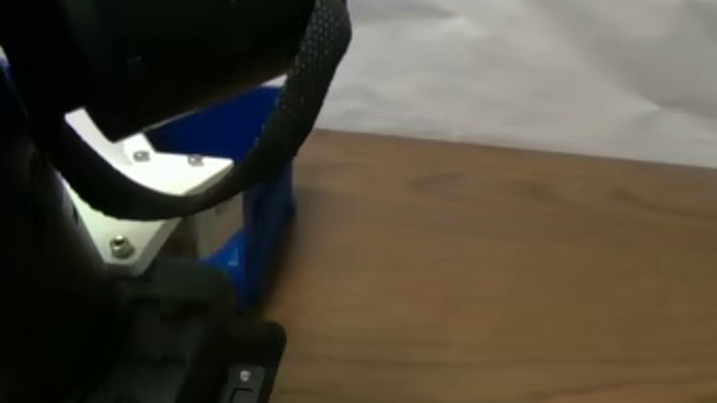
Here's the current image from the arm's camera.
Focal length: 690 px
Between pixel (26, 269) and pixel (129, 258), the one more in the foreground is pixel (26, 269).
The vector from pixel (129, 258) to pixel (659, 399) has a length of 25 centimeters.
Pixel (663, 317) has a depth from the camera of 36 centimeters.
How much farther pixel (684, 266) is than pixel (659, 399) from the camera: 9 centimeters.
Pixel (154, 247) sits 20 centimeters from the camera.
